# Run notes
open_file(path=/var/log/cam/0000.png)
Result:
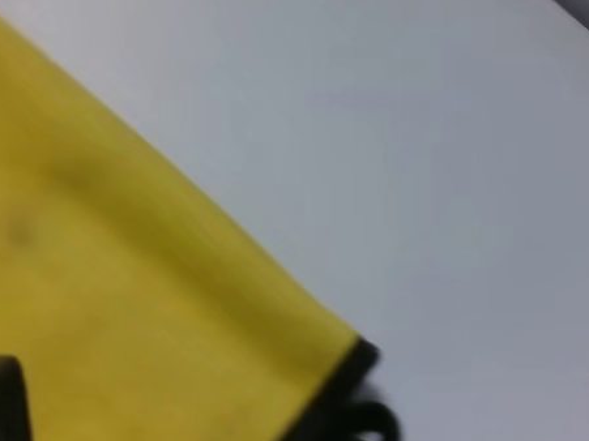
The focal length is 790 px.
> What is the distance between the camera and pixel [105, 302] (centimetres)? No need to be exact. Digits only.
25
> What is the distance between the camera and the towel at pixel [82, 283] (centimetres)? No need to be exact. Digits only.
25
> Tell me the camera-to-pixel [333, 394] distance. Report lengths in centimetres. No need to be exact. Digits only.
25
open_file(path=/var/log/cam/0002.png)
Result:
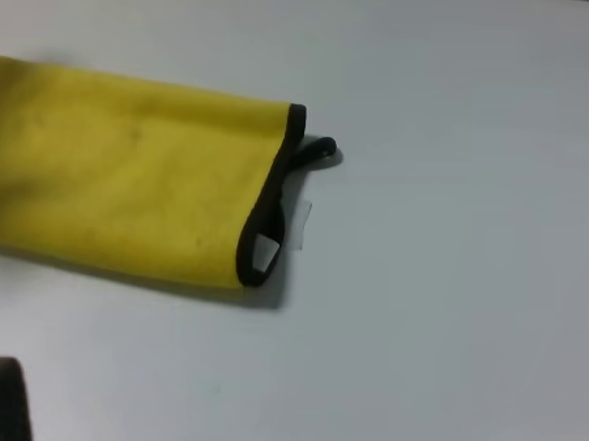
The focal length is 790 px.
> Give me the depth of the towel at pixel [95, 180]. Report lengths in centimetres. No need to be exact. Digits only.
51
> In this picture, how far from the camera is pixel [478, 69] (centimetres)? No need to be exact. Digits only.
60
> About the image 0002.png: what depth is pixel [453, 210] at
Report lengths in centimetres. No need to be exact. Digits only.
51
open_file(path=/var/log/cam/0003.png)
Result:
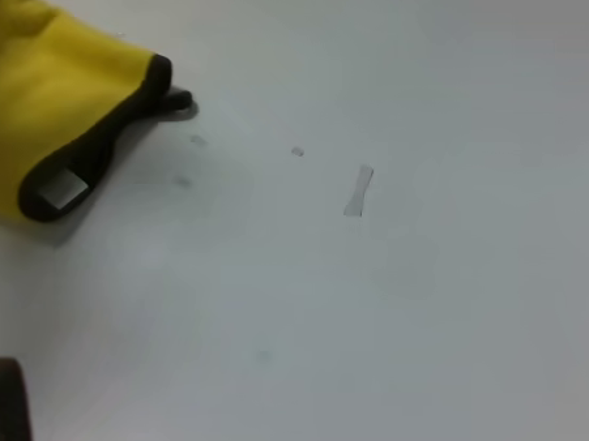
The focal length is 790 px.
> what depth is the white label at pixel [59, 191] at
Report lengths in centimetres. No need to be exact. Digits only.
47
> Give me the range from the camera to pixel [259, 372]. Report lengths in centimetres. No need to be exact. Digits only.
40
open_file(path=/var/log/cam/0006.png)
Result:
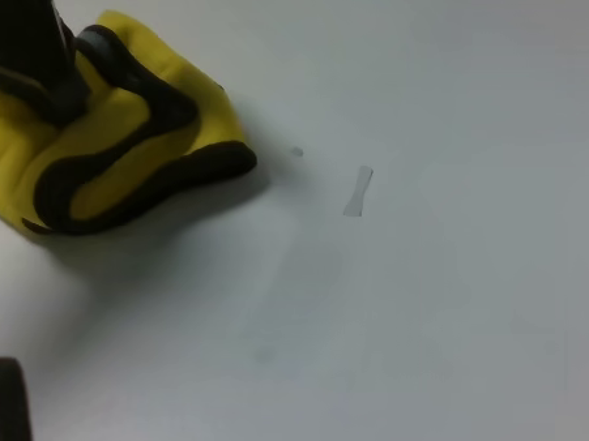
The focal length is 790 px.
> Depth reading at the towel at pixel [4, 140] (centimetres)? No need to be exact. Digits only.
43
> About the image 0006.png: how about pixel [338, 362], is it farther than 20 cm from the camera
yes
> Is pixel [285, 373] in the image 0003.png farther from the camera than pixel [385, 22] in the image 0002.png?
no
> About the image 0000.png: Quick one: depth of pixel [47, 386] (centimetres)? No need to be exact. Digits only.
24
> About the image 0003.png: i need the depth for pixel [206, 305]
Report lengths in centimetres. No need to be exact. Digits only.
43
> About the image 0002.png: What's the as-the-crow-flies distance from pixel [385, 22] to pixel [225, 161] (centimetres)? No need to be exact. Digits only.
20
